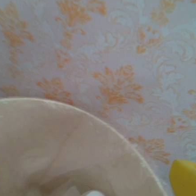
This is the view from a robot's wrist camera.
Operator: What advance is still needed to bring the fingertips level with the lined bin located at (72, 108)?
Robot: ~0.115 m
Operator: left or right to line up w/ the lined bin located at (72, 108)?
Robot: left
